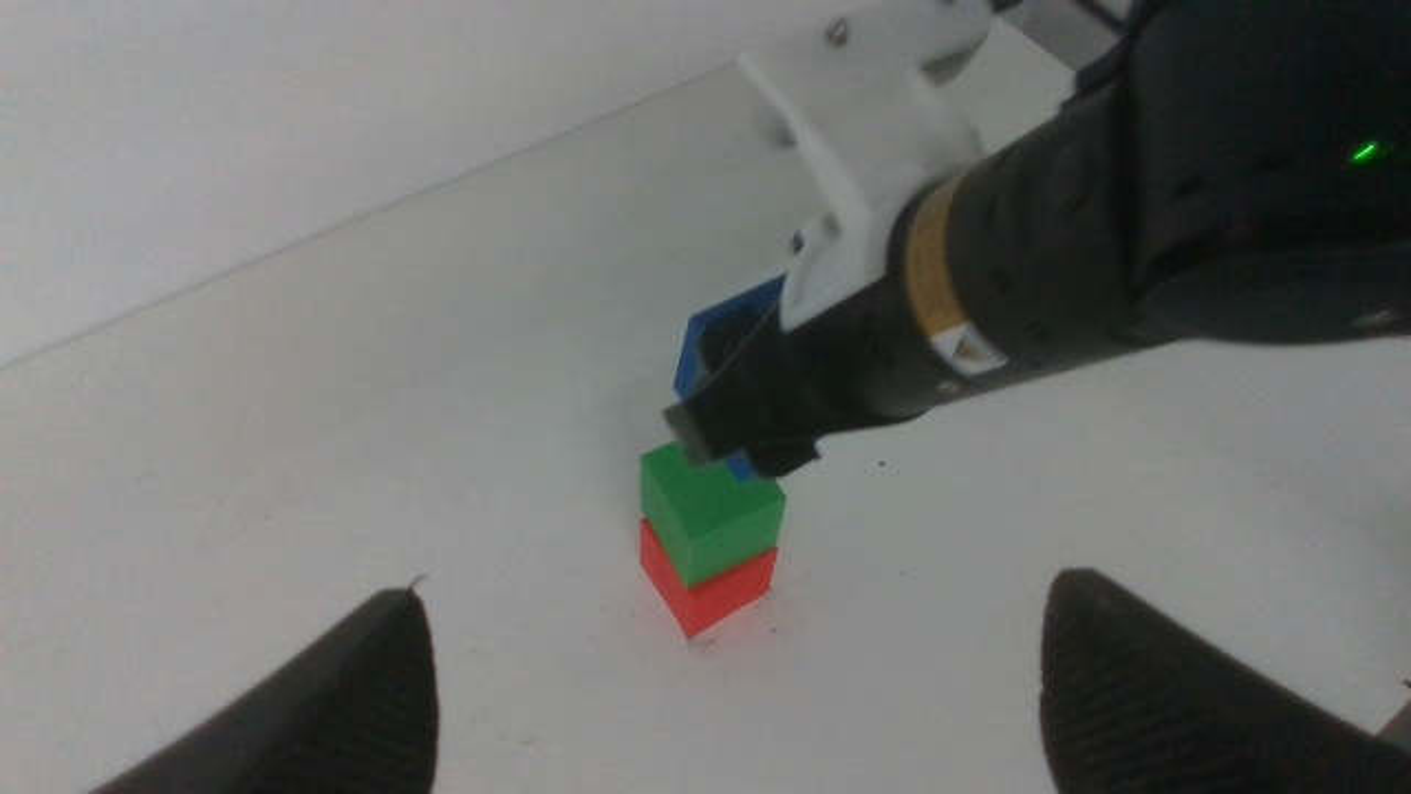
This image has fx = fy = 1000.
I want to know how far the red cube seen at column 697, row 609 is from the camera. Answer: 484 mm
